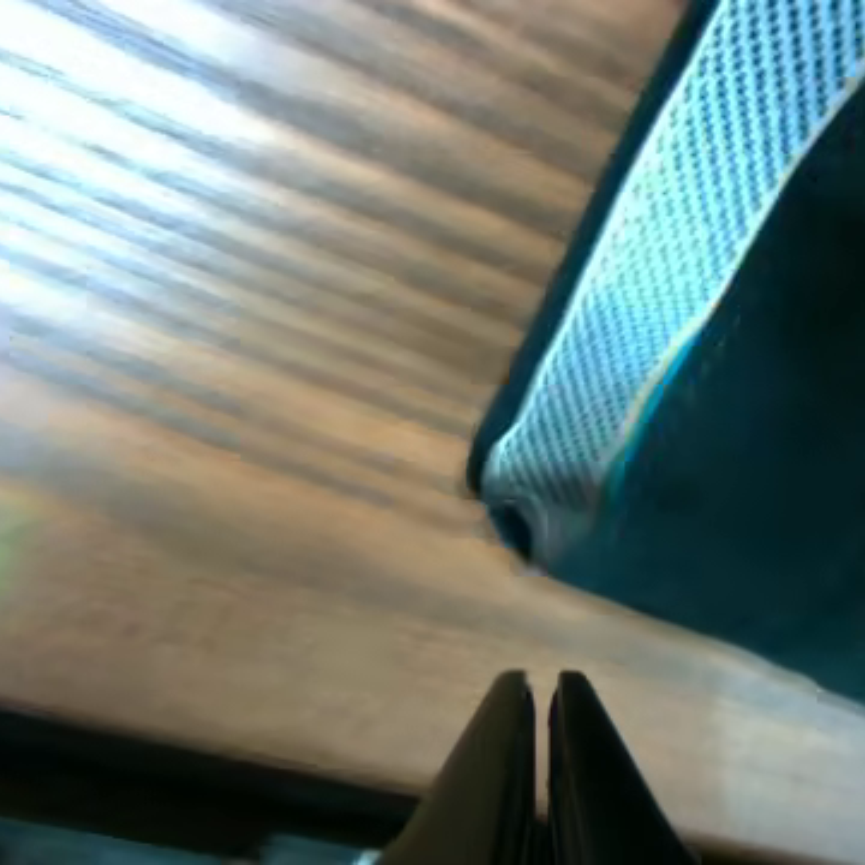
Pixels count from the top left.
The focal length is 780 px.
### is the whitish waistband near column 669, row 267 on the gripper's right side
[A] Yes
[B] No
A

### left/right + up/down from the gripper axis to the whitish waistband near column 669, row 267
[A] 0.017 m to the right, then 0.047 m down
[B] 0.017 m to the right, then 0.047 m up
B

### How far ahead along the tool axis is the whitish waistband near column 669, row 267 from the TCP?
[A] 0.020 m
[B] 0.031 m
B

